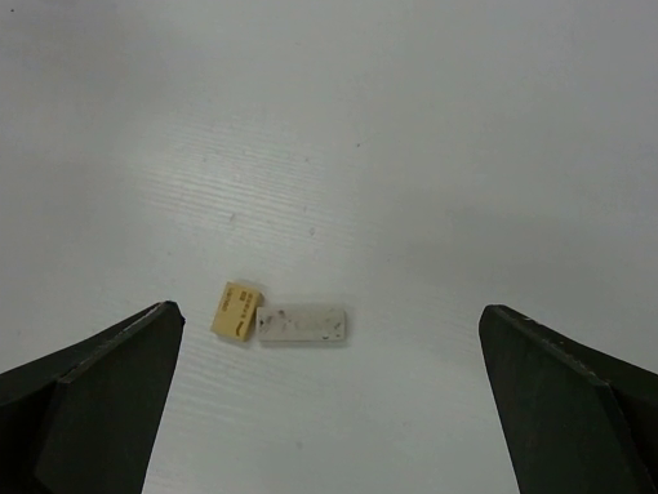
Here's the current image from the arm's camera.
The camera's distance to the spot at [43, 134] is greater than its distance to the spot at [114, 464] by 0.245 meters.
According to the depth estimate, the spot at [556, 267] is 0.320 meters from the camera.
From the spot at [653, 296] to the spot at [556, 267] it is 0.061 meters.
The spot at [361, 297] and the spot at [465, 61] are 0.183 meters apart.
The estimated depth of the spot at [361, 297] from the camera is 0.319 meters.
